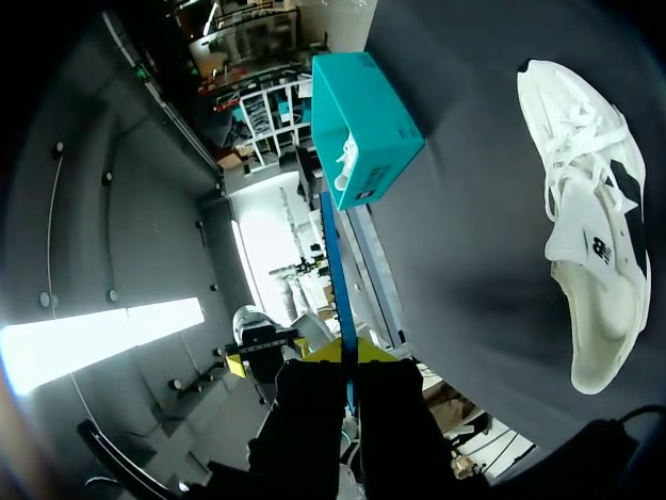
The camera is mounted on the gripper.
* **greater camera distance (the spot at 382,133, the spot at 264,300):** the spot at 264,300
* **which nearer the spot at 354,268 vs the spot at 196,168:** the spot at 354,268
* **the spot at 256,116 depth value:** 9.9ft
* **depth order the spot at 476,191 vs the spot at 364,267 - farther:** the spot at 364,267
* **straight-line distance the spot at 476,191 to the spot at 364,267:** 3.4ft
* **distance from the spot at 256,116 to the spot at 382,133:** 11.8ft
